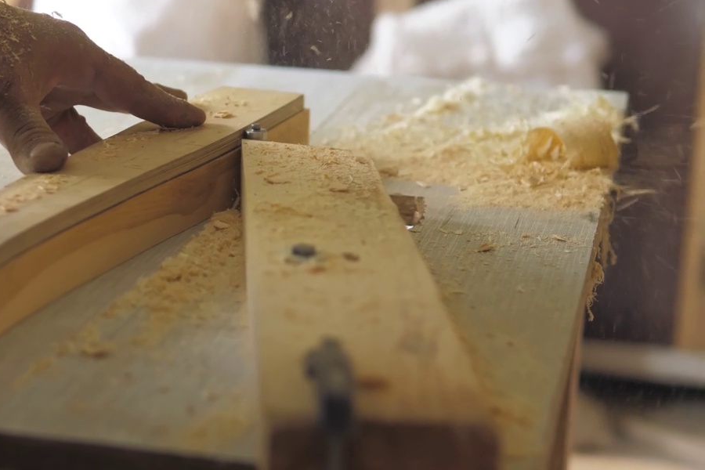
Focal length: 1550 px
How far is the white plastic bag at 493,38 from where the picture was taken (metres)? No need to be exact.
1.8
